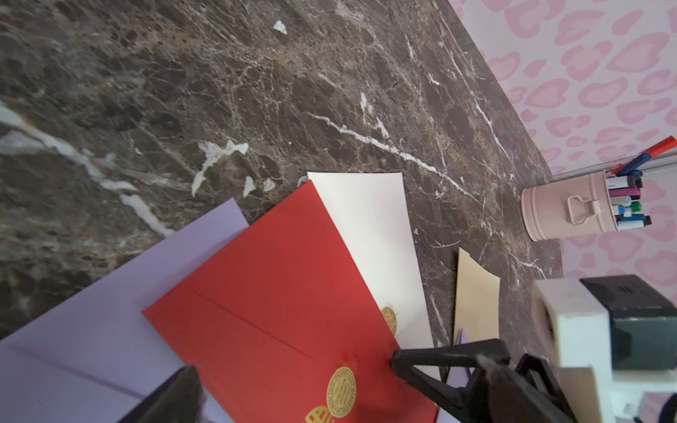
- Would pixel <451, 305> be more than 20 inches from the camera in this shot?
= no
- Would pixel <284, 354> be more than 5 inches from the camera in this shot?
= yes
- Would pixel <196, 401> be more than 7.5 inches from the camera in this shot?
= no
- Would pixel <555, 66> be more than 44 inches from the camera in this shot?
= no
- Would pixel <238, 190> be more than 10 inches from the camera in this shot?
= no
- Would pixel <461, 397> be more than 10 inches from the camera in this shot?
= no
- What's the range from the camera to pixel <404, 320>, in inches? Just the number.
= 9.3
